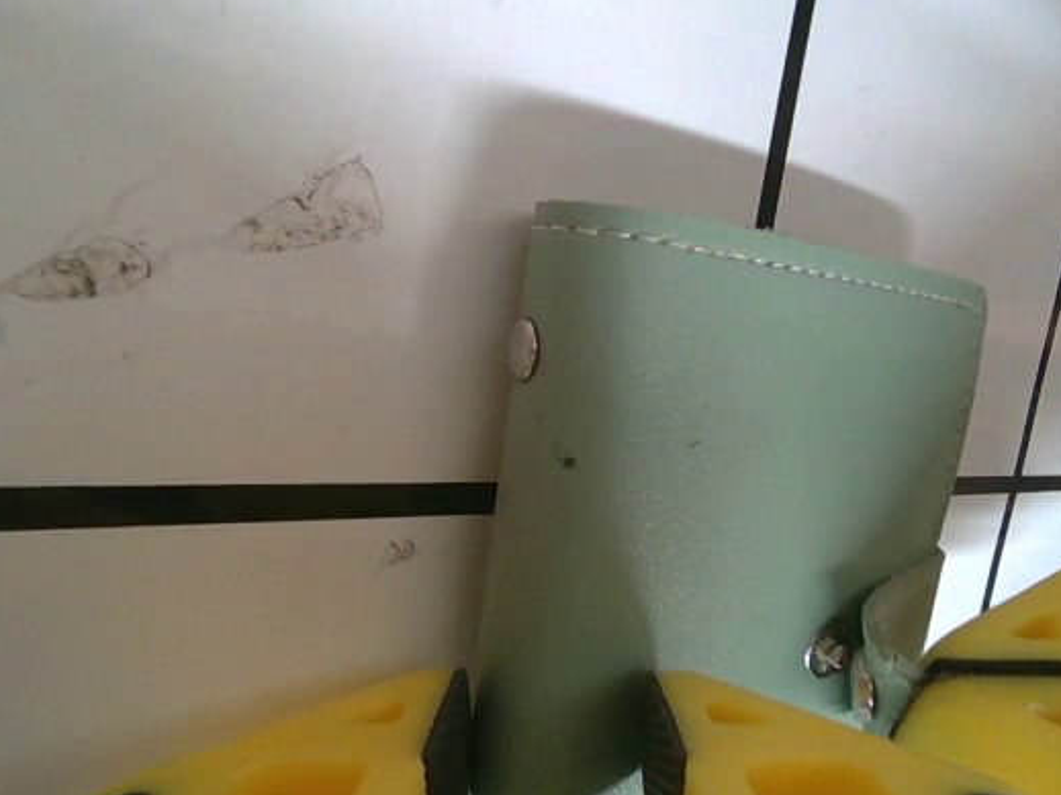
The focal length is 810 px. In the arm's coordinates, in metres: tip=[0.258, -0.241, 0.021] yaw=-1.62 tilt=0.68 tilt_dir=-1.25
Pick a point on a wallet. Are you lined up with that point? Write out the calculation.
Wallet: at (732, 511)
Going straight down, the gripper lands at: (556, 707)
Gap right in the picture ≈ 0.020 m
Gap up in the picture ≈ 0.022 m
Picture right, in the arm's axes = (cos(yaw), sin(yaw)) = (cos(-1.62), sin(-1.62)) = (-0.049, -0.999)
Picture up, in the arm's axes = (-sin(yaw), cos(yaw)) = (0.999, -0.049)
Move = gap right × picture right + gap up × picture up = 0.020 × (-0.049, -0.999) + 0.022 × (0.999, -0.049) = (0.021, -0.021) m
Target = tip + move = (0.258, -0.241) + (0.021, -0.021) = (0.279, -0.262) m
Distance to move = √(0.021² + (-0.021)²) = 0.030 m
Lined up (within 0.02 m)? 0.030 ≥ 0.02, so no
